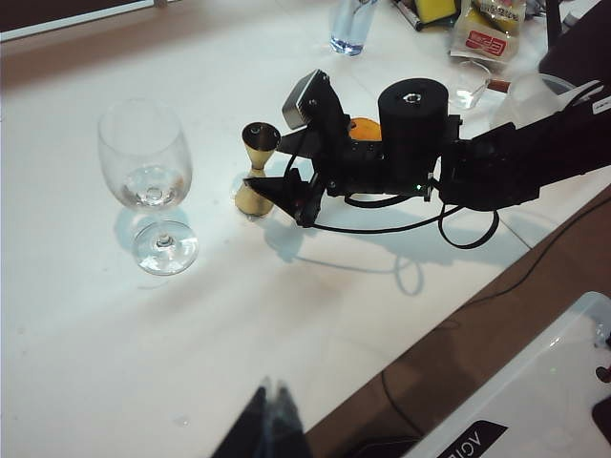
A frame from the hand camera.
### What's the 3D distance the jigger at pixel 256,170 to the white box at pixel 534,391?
About 16.3 inches

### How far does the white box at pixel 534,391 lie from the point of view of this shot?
About 19.8 inches

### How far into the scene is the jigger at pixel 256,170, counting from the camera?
About 20.6 inches

